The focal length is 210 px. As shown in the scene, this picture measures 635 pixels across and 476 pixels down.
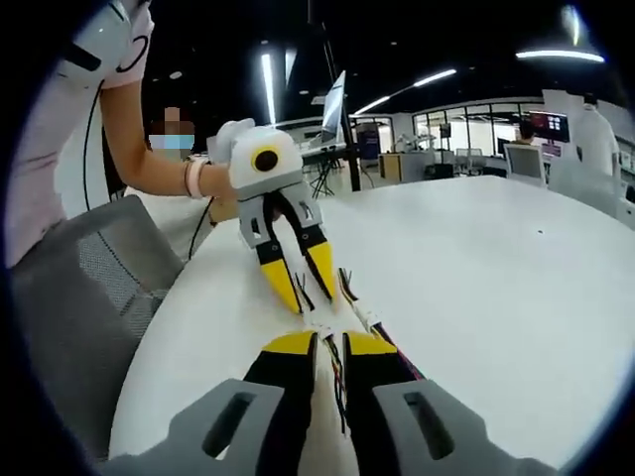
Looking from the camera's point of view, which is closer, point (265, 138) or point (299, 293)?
point (265, 138)

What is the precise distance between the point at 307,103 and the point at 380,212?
5.389 m

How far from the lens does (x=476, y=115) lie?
141.84 inches

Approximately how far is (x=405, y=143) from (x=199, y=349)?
18.010 feet

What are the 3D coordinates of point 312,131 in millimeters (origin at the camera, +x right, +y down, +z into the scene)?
(-337, -3119, 5310)

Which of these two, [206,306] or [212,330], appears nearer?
[212,330]

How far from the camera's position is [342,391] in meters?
0.106

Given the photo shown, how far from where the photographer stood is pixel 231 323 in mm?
176

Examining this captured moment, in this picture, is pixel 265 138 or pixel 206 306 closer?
pixel 265 138

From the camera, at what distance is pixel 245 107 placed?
379.8cm

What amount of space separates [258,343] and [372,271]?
0.142m

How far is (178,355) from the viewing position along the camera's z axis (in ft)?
0.443

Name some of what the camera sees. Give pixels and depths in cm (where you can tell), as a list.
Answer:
- loose cable (357, 303)
- white joint (321, 321): 17.0 cm

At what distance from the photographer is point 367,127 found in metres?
5.044

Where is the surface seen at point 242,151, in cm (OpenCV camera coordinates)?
(-7.3, -8.2, 16.6)

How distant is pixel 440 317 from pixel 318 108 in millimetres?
5993

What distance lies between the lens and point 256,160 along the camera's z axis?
17.2cm

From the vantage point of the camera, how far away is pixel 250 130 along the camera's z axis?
0.176 metres
